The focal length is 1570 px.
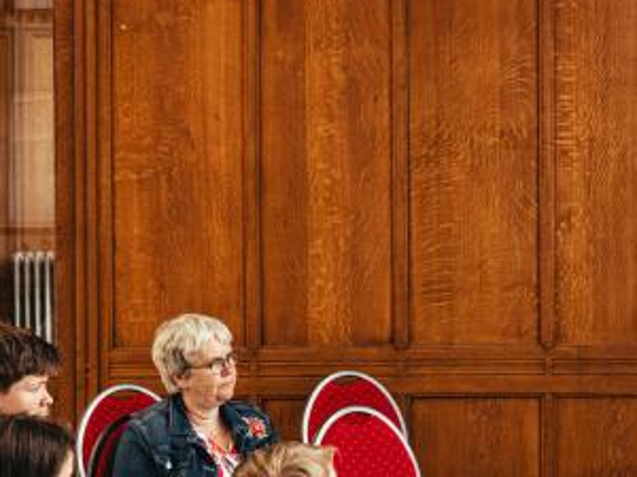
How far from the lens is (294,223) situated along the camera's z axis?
19.1 ft

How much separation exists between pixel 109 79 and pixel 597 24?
1.80m

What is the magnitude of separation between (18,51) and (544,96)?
195cm

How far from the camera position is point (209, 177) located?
5.83 meters

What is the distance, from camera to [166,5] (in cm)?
583

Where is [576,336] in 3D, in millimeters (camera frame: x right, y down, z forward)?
(948, 362, 5721)

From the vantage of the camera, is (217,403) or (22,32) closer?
(217,403)

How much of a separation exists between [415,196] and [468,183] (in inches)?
7.9

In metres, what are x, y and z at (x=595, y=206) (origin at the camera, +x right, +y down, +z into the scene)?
(1.02, -0.12, 5.70)

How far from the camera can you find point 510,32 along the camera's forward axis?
5.71 m

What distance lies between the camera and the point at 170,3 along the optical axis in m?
5.82

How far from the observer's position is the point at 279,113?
5799mm

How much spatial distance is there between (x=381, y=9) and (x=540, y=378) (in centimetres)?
148

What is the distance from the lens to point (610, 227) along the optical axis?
5695 millimetres

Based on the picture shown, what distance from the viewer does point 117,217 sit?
585 centimetres

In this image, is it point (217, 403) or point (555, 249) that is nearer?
point (217, 403)

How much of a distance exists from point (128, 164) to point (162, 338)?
1.83 metres

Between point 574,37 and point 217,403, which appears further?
point 574,37

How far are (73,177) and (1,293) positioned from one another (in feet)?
1.69

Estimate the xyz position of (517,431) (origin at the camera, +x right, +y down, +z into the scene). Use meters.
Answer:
(0.73, 0.71, 5.74)

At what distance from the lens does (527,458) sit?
226 inches
